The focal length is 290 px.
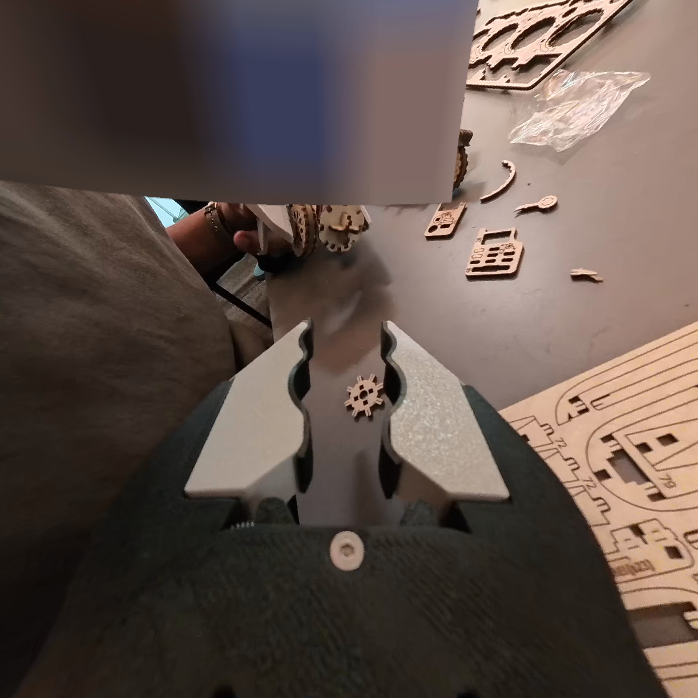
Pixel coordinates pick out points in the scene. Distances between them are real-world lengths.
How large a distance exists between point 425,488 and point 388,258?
19.7 cm

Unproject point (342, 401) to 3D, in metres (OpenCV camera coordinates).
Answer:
(-0.004, 0.035, 0.193)

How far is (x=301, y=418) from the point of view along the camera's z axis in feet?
0.263

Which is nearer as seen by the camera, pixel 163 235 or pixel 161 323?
pixel 161 323

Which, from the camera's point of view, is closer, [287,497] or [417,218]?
[287,497]

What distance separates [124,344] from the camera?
173 millimetres

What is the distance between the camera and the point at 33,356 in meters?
0.134

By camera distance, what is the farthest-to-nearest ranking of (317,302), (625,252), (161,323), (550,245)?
(317,302) > (161,323) > (550,245) > (625,252)

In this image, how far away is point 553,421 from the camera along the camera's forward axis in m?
0.122

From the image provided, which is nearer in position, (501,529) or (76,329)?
(501,529)

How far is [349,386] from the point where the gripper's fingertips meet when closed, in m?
0.058

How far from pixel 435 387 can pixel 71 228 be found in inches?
8.93

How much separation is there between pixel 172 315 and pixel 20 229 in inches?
3.38

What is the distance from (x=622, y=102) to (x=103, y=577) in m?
0.303

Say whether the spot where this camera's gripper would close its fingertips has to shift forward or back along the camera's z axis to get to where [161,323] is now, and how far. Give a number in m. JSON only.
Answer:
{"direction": "forward", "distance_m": 0.052}

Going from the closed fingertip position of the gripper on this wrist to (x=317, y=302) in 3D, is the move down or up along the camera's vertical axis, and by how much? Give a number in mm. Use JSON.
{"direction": "up", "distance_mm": 27}

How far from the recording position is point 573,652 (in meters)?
0.040

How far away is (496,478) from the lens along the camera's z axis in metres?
0.066

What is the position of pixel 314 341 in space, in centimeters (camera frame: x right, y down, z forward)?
(-2.8, -0.6, 23.8)

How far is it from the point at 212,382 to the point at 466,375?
0.193 meters

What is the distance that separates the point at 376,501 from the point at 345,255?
20.5 cm

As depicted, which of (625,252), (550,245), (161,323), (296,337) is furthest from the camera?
(161,323)

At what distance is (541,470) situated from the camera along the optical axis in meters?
0.068

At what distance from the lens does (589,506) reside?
10.4 cm

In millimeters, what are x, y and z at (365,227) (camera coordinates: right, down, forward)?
(12, -83, 200)

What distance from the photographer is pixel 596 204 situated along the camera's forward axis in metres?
0.157

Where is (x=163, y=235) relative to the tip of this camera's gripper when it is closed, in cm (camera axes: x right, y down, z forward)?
(-17.3, -9.1, 12.0)
